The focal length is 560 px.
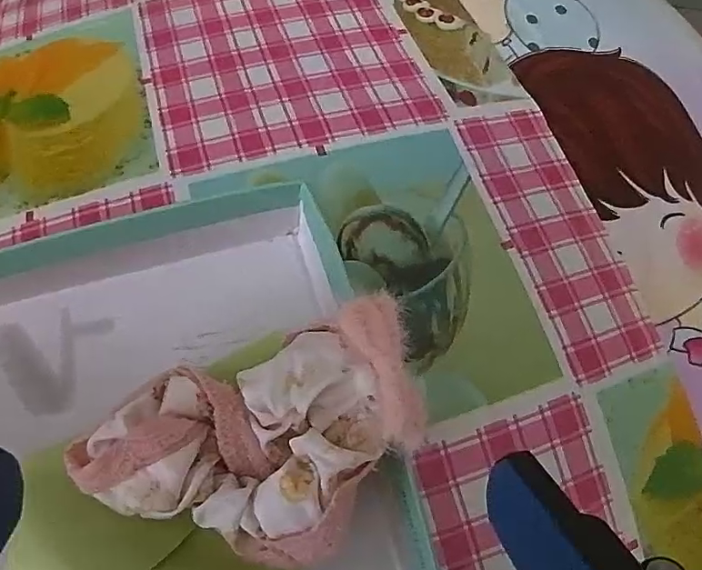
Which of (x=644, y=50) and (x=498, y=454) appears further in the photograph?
(x=644, y=50)

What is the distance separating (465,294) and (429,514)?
7.9 cm

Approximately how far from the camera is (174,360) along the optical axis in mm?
178

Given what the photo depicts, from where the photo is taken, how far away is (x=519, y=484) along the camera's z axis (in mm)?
96

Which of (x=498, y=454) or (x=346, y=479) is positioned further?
(x=498, y=454)

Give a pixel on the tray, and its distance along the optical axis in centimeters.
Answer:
[315, 242], 18.2 centimeters

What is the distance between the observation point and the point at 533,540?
89mm

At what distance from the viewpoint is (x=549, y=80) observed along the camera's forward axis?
0.253 m

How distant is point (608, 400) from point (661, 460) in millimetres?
33

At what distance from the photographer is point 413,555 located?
5.66 inches

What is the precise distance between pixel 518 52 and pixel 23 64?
25.2 cm

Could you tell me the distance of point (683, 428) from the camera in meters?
0.183

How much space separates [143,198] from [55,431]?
95 mm

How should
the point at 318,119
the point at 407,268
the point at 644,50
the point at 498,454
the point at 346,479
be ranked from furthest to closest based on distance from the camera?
1. the point at 644,50
2. the point at 318,119
3. the point at 407,268
4. the point at 498,454
5. the point at 346,479

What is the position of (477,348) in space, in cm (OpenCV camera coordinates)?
(4.5, 2.2, 19.4)

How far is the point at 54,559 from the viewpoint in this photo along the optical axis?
136mm

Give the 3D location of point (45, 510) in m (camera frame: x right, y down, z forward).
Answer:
(-0.092, 0.071, 0.143)

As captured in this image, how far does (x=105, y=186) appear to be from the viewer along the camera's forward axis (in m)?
0.206
